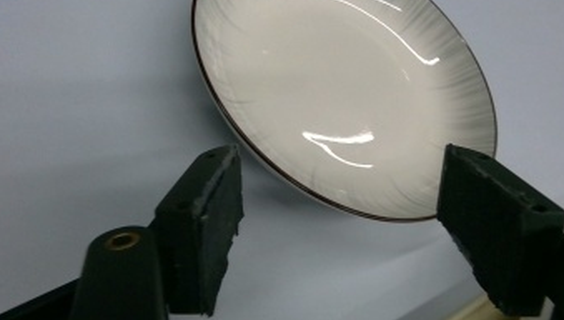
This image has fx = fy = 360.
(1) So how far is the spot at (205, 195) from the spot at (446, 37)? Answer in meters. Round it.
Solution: 0.22
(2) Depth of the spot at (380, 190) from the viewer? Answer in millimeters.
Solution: 182
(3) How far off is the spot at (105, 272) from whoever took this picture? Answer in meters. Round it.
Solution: 0.06
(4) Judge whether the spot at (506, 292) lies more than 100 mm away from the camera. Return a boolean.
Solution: False
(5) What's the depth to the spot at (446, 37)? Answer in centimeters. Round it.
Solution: 23
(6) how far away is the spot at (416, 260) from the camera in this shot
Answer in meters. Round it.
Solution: 0.19
